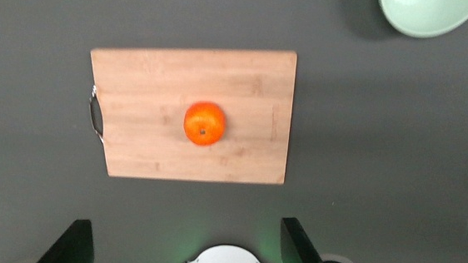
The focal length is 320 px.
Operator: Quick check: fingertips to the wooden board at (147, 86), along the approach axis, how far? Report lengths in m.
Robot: 0.385 m.
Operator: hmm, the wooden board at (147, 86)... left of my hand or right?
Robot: Left.
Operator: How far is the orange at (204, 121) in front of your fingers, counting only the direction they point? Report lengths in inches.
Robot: 13.2 in.
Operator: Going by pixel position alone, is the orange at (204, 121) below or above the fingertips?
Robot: Above.
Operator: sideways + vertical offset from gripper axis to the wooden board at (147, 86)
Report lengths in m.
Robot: Left 0.091 m; up 0.080 m.
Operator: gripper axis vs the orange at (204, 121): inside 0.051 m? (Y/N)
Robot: Y.
